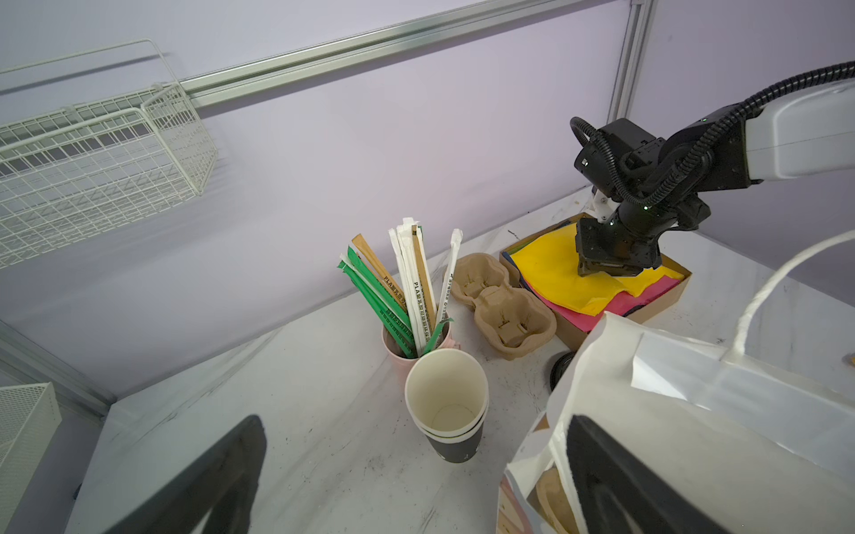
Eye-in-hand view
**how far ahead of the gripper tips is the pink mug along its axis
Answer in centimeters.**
21.6cm

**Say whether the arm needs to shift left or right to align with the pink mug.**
Left

